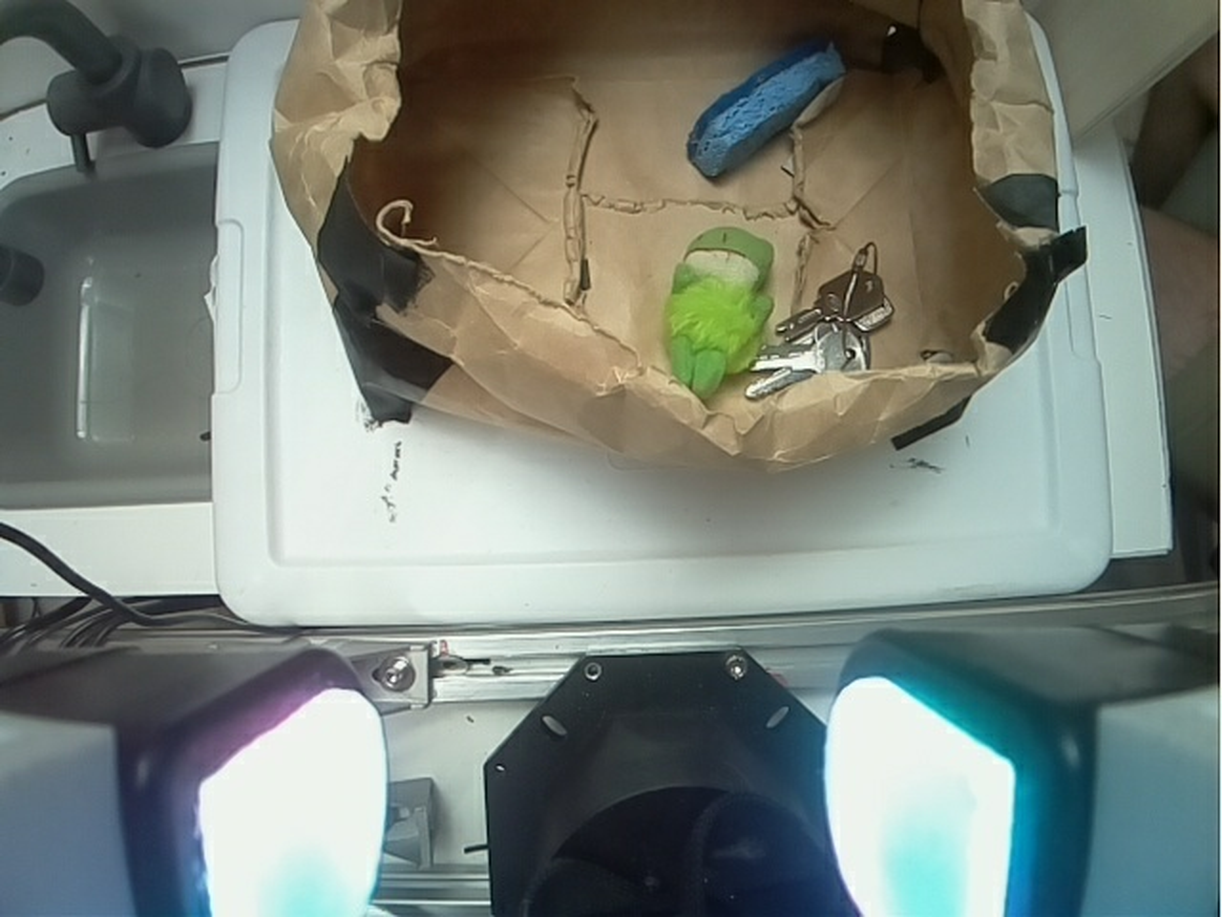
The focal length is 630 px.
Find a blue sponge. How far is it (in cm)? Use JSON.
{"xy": [764, 106], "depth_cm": 26.4}
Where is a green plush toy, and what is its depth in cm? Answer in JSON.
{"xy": [713, 316], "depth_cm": 25.7}
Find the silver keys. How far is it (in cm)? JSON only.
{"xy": [825, 329], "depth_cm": 28.1}
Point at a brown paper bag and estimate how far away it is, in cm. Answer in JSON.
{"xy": [573, 392], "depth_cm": 16.9}
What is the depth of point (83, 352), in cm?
30.3
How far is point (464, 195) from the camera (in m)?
0.290
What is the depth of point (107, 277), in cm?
30.4
